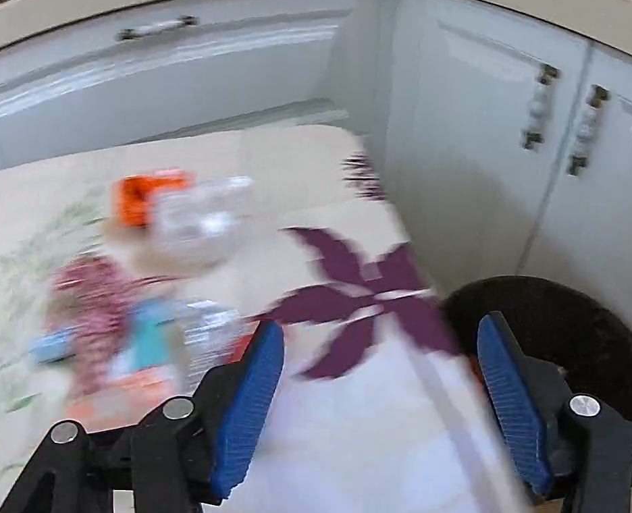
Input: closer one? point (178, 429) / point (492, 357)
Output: point (178, 429)
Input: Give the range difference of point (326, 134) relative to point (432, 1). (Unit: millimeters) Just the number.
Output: -163
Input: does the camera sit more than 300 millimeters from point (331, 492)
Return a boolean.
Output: false
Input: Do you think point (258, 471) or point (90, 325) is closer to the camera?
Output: point (258, 471)
